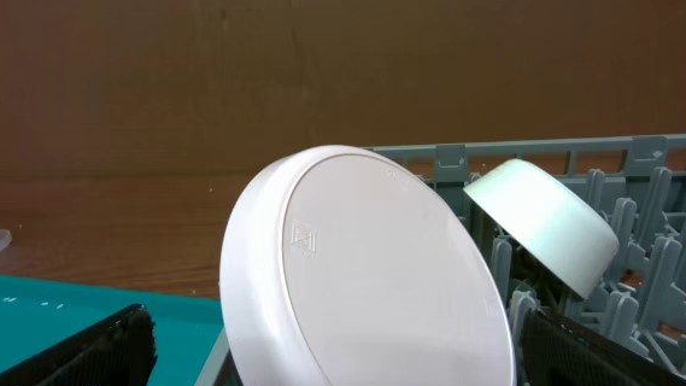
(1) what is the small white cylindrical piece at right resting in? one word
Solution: Rack
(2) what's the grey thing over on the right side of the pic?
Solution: It's a grey plastic rack with upright prongs, like a dish rack.
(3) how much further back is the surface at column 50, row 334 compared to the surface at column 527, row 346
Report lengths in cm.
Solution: By about 26.2 centimeters.
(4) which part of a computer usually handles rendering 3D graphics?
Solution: The GPU
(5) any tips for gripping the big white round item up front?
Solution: Grip it by the rim with light, even force, since the smooth surface could slip.
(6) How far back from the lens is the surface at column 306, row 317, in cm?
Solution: Approximately 13.7 centimeters.
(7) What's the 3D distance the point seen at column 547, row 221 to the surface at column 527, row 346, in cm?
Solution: Approximately 18.9 centimeters.
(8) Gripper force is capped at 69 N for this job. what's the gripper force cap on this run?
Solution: 69 N
